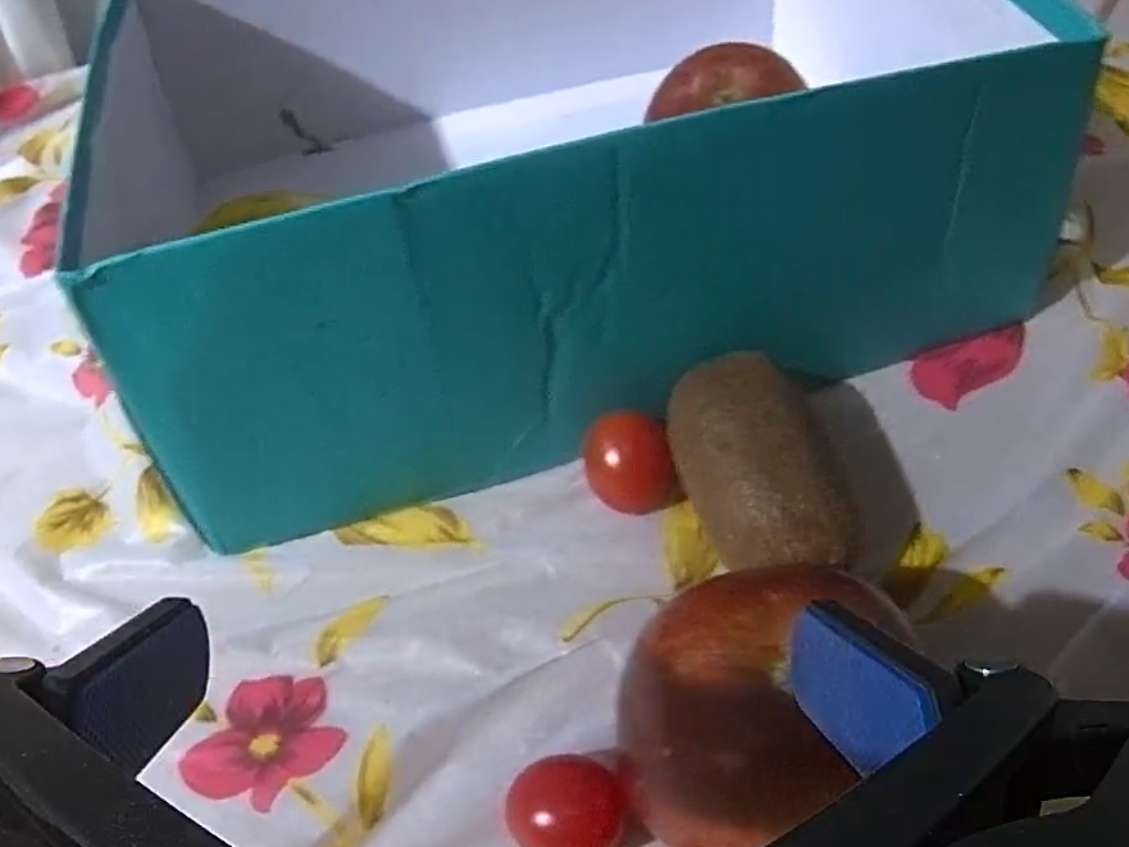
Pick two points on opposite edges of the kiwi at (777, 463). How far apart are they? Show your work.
Physical size ≈ 3.9 cm
Endpoints: (693, 505), (828, 438)
Size in pixels = √((828 − 693)² + (505 − 438)²) = 151 px
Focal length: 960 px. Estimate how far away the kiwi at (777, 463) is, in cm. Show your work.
Depth = focal length × physical size ÷ size in pixels = 960 × 3.9 ÷ 151 = 24.8 cm
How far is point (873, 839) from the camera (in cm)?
6.4
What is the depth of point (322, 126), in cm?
40.8
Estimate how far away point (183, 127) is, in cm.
39.0
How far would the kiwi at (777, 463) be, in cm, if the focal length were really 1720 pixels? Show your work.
Depth = focal length × physical size ÷ size in pixels = 1720 × 3.9 ÷ 151 = 44.4 cm
